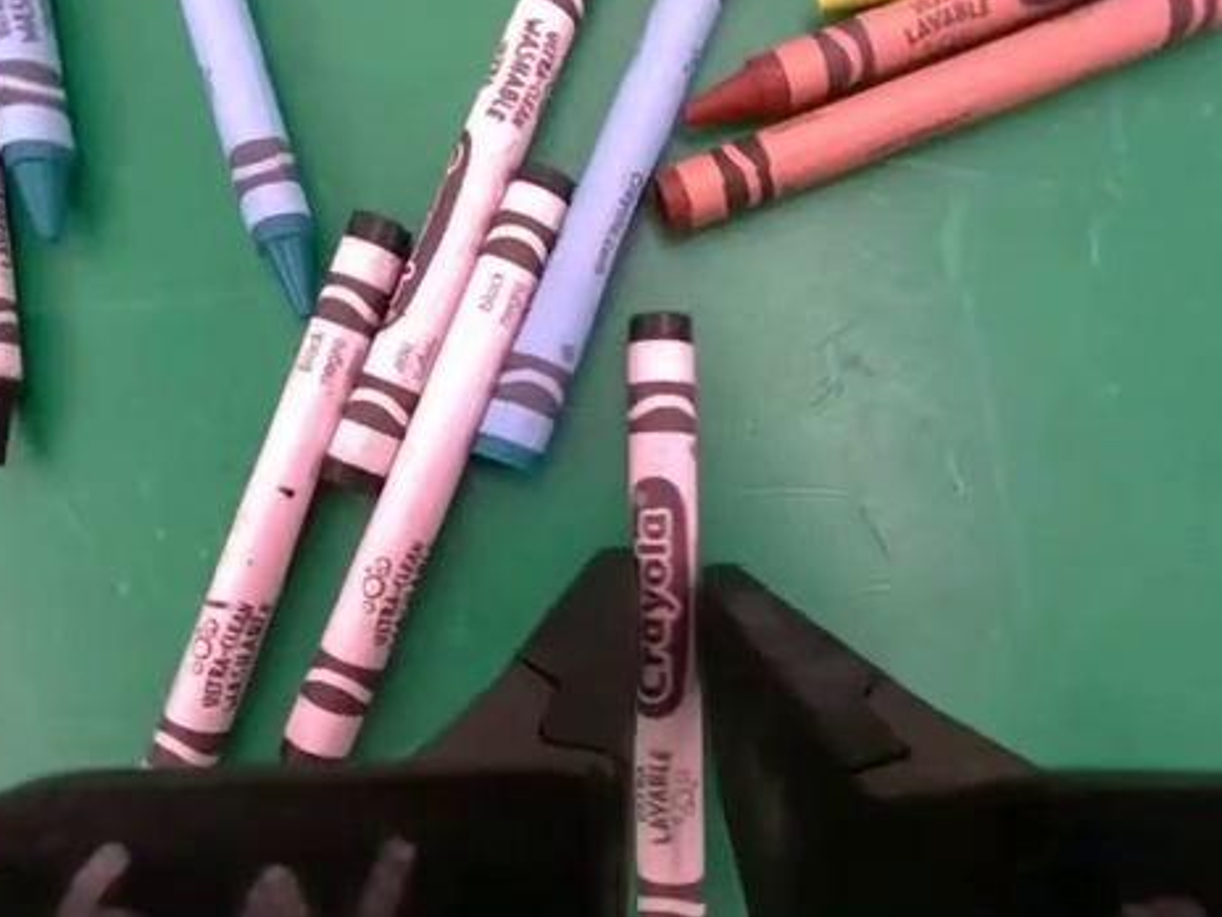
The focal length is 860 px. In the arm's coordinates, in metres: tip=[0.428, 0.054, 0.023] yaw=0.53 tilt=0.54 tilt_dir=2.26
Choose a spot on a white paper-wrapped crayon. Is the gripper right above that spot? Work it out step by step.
White paper-wrapped crayon: pixel (662, 544)
Spot straight below the gripper: (681, 598)
Error right in the image ≈ -0.003 m
Error up in the image ≈ 0.007 m
Image right, in the arm's axes = (cos(yaw), sin(yaw)) = (cos(0.53), sin(0.53)) = (0.863, 0.506)
Image up, in the arm's axes = (-sin(yaw), cos(yaw)) = (-0.506, 0.863)
Move = error right × image right + error up × image up = -0.003 × (0.863, 0.506) + 0.007 × (-0.506, 0.863) = (-0.006, 0.005) m
Goal = tip + move = (0.428, 0.054) + (-0.006, 0.005) = (0.422, 0.059) m
Length of the move = √((-0.006)² + 0.005²) = 0.008 m
Lined up (within 0.02 m)? 0.008 < 0.02, so yes
